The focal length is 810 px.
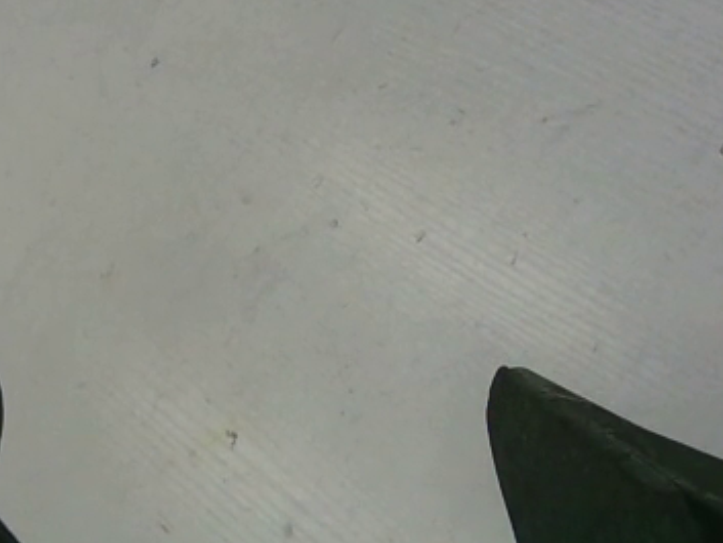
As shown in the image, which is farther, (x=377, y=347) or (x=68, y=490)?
(x=68, y=490)

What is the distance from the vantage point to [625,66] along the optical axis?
1.091ft

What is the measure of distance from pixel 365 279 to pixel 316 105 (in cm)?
8.5

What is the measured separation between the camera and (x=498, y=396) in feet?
0.48

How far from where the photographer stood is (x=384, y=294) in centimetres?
33.7

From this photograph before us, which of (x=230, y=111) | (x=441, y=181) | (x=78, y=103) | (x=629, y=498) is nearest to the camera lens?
(x=629, y=498)

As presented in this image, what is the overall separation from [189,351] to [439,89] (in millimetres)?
157

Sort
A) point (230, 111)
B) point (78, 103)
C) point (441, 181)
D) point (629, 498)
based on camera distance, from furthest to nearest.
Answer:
point (78, 103) → point (230, 111) → point (441, 181) → point (629, 498)

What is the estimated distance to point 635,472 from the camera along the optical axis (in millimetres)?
97

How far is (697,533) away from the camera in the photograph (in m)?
0.08

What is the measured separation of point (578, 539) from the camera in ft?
0.37

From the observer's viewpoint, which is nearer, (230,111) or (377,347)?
(377,347)

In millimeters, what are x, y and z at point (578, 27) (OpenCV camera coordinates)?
(87, -99, 341)

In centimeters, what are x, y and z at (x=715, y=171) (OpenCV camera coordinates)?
(12.9, -3.7, 31.5)

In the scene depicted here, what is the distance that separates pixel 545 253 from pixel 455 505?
0.10 m

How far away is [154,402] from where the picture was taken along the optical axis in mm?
354

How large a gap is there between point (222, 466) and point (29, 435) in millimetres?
103

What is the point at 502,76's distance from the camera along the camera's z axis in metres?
0.34

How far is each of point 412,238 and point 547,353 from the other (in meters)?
0.07

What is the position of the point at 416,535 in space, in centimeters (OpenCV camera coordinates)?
(2.1, 10.1, 31.3)

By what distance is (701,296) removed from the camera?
0.31 meters

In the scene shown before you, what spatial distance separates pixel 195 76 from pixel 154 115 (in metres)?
0.03

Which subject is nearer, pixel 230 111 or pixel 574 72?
pixel 574 72
